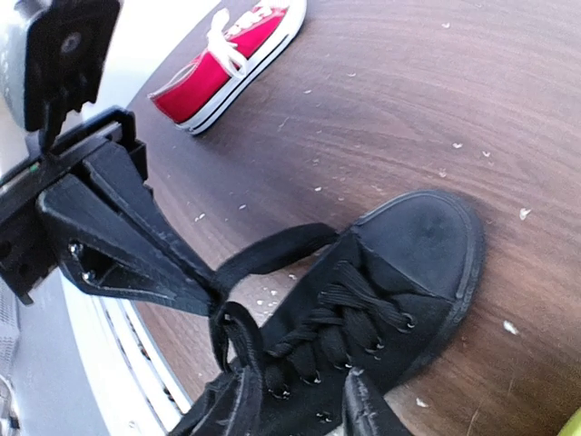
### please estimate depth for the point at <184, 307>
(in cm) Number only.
11.6

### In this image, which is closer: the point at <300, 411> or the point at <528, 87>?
point at <300, 411>

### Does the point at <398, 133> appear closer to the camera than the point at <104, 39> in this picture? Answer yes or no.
no

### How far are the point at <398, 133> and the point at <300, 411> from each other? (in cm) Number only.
19.6

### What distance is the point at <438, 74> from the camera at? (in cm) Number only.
22.2

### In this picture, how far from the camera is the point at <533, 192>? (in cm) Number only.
15.2

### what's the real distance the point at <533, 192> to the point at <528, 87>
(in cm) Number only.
9.2

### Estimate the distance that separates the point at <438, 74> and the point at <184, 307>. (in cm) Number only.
25.2

